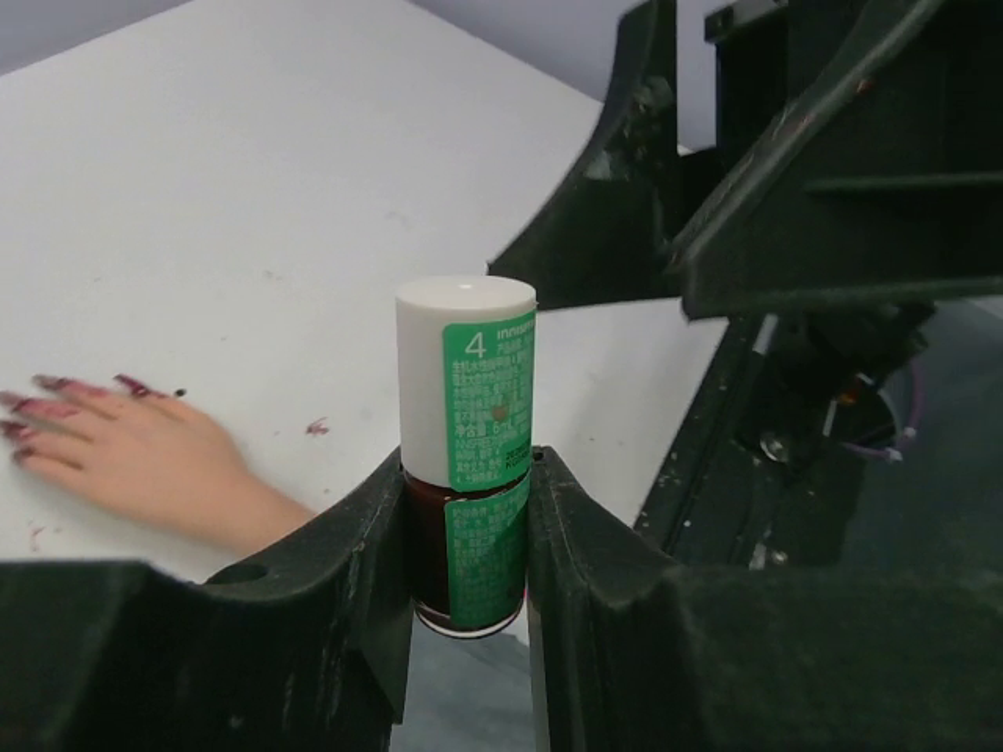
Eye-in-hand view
The real width of the bottle is roughly 2.2 centimetres.
A string stretched from the green label at pixel (489, 356) to the bottle at pixel (464, 328) would measure 0.6 centimetres.
The actual length of the bottle is close to 6.6 centimetres.
The green label at pixel (489, 356) is at a depth of 9.5 centimetres.
